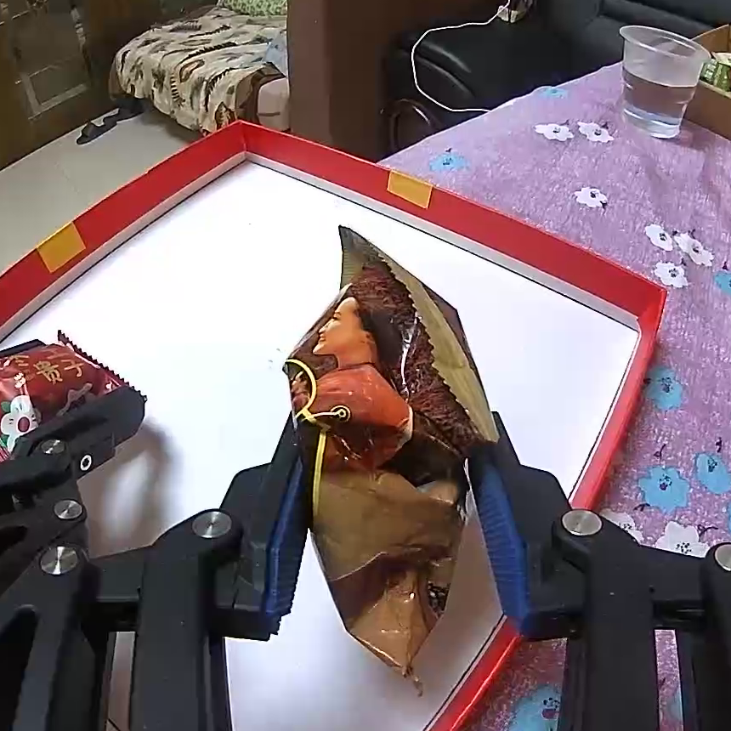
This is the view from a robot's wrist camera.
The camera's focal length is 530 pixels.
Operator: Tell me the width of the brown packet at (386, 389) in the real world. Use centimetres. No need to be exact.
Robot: About 4 centimetres.
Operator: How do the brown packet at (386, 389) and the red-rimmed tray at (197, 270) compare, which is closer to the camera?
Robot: The brown packet.
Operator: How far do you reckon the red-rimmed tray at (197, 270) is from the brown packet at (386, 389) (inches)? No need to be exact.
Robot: About 7 inches.
